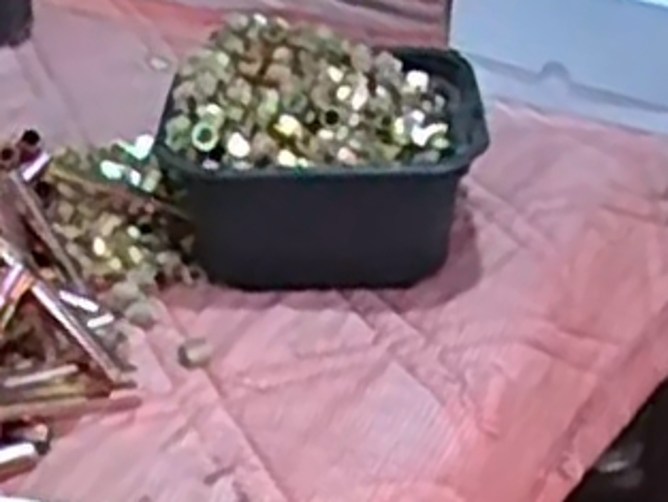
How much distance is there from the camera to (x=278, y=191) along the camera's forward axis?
2.316 feet

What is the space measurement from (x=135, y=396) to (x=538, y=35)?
1.391 feet

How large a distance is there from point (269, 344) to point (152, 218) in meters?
0.119

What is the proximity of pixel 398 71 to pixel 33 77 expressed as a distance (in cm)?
31.5

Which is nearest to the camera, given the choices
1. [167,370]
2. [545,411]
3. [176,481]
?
[176,481]

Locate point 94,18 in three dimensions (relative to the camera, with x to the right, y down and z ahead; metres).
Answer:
(-0.181, -0.176, 1.061)

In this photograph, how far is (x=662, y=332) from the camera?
2.642ft

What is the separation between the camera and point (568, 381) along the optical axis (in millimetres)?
750

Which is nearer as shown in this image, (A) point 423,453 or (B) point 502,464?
(A) point 423,453

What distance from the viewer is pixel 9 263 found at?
0.627m

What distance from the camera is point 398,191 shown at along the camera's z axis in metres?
0.696

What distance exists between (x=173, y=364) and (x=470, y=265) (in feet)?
0.562

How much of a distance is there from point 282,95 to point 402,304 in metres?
0.123

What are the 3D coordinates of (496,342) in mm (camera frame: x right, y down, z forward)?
(77, 43, 679)

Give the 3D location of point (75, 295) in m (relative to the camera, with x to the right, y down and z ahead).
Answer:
(-0.127, 0.022, 0.699)

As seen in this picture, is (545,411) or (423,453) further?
(545,411)

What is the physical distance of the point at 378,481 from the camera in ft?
1.928

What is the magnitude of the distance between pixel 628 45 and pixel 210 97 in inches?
12.73

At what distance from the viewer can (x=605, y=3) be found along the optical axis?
0.906m

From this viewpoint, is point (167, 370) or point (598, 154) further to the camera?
point (598, 154)

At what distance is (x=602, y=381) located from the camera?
30.42 inches

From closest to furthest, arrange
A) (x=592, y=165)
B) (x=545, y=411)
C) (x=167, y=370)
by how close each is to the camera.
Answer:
(x=167, y=370) < (x=545, y=411) < (x=592, y=165)

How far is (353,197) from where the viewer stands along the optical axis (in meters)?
0.702
